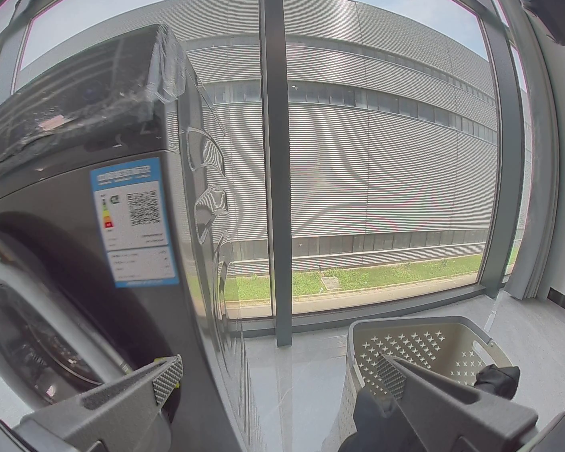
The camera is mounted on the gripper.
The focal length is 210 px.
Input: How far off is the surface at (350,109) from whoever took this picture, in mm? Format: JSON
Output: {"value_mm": 791}
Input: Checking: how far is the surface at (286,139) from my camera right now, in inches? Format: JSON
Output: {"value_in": 25.5}
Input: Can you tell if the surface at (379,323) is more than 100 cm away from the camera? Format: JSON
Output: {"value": false}
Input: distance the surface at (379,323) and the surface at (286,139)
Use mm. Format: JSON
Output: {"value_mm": 599}
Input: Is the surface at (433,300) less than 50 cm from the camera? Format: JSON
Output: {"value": false}
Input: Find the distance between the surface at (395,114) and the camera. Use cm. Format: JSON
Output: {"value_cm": 81.7}
